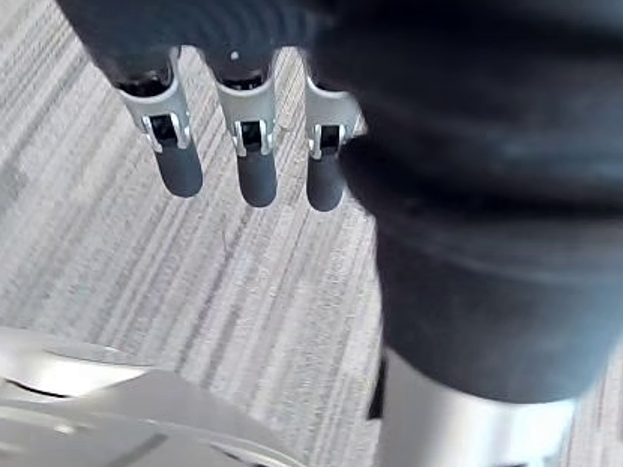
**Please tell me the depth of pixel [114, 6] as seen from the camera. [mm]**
It's about 68 mm away.

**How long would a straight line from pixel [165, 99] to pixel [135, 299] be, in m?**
Close to 0.475 m.

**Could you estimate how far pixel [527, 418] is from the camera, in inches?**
Roughly 2.4 in from the viewpoint.

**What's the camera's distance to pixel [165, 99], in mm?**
That's 133 mm.

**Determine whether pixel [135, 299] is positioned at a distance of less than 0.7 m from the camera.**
Yes

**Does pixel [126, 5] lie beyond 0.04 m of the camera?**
Yes

